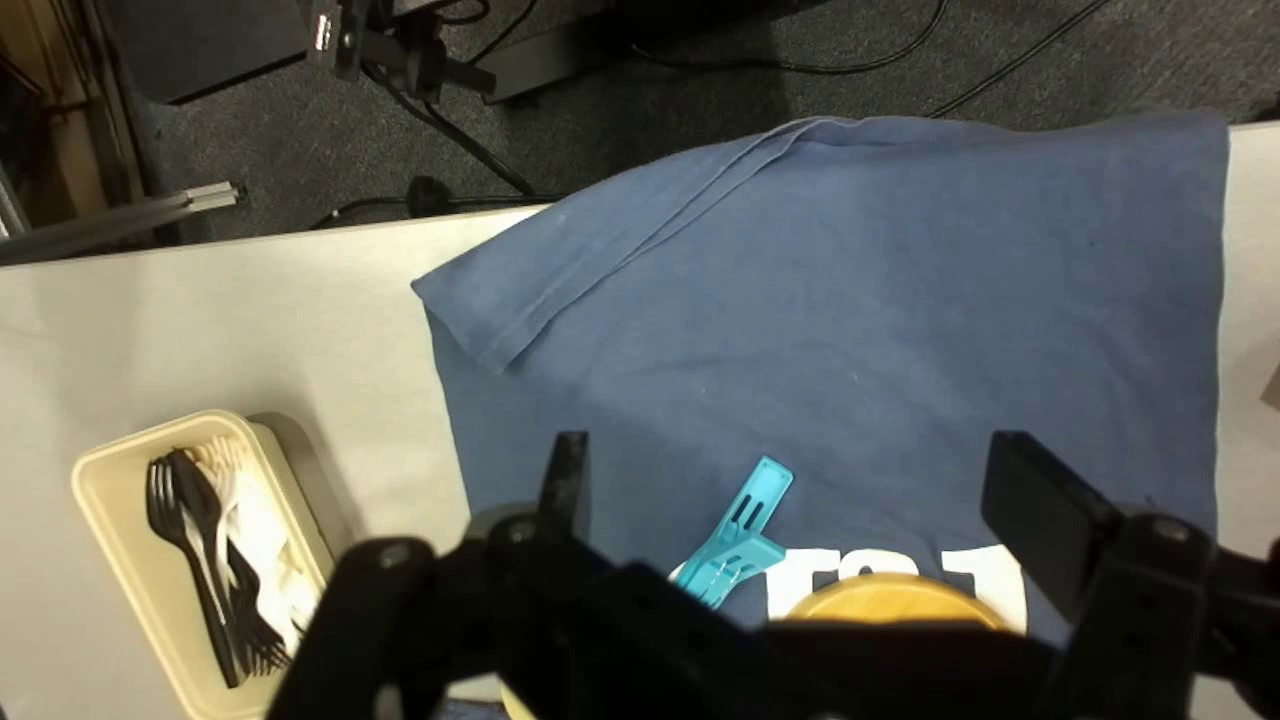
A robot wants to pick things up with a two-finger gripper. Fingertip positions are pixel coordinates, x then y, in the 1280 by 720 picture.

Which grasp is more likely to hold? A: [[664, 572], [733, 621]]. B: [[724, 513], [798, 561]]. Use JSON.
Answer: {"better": "B", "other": "misses"}

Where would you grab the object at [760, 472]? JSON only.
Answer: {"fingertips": [[704, 524], [793, 573]]}

